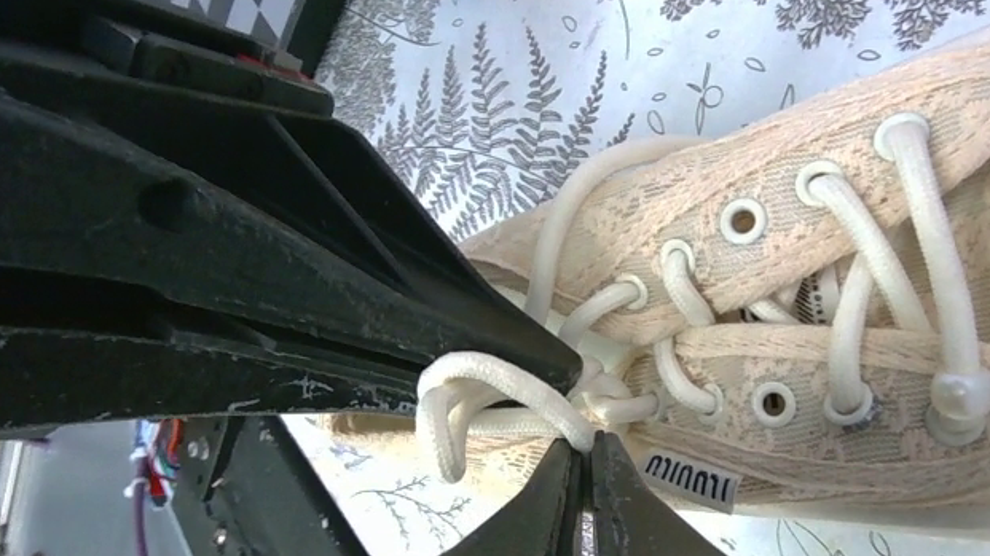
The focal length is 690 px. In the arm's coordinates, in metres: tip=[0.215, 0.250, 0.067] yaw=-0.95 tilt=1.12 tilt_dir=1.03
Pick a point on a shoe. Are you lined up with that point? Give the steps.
Shoe: pixel (915, 284)
Where the gripper would land if it went straight down: (733, 441)
Error right in the picture ≈ 0.065 m
Error up in the picture ≈ 0.029 m
Picture right, in the arm's axes = (cos(yaw), sin(yaw)) = (cos(-0.95), sin(-0.95)) = (0.582, -0.813)
Picture up, in the arm's axes = (-sin(yaw), cos(yaw)) = (0.813, 0.582)
Move = error right × picture right + error up × picture up = 0.065 × (0.582, -0.813) + 0.029 × (0.813, 0.582) = (0.061, -0.036) m
Goal = tip + move = (0.215, 0.250) + (0.061, -0.036) = (0.276, 0.214) m
Distance to move = √(0.061² + (-0.036)²) = 0.071 m
Lined up (within 0.02 m)? 0.071 ≥ 0.02, so no
